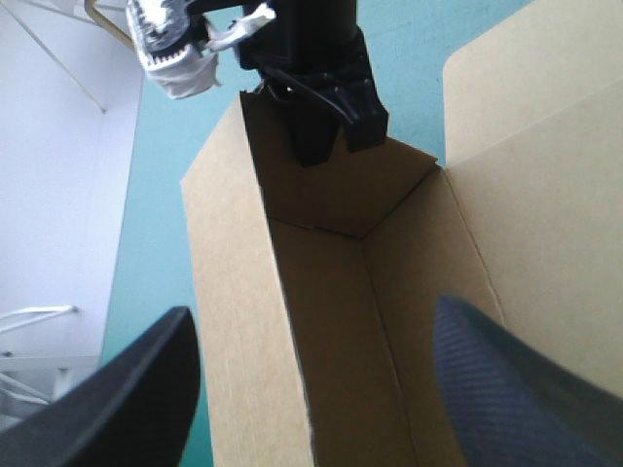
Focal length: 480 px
Give me the range from the camera to the spot at (253, 79). Tell me briefly. Looks like 586 millimetres.
Between the spot at (253, 79) and the spot at (462, 324), how far is it? Tell me briefly. ~529 millimetres
As seen in the photo, which lies farther from the camera: the spot at (49, 273) or the spot at (172, 245)? Tell me briefly. That would be the spot at (49, 273).
Estimate the camera's range to the spot at (62, 238). Tell me briefly. That's 1962 millimetres.
What is the depth value of the spot at (343, 59)? Tell me briefly. It's roughly 240 millimetres from the lens.
